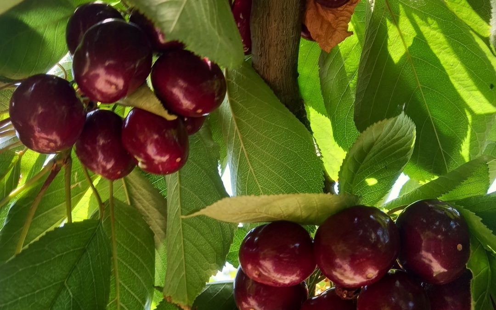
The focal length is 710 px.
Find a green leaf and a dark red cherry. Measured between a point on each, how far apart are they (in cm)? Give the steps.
Green leaf: pixel (199, 232), depth ≈ 25.2 cm
Dark red cherry: pixel (357, 246), depth ≈ 19.9 cm
Offset across the image ≈ 4.8 cm
Depth offset = 25.2 - 19.9 = 5.3 cm
Total distance = √(offset across the image² + depth offset²) = √(4.8² + 5.3²) = 7.2 cm
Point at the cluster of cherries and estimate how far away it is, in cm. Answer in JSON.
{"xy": [359, 261], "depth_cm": 19.8}
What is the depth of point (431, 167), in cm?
27.5
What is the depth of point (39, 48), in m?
0.242
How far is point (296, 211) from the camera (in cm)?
20.9
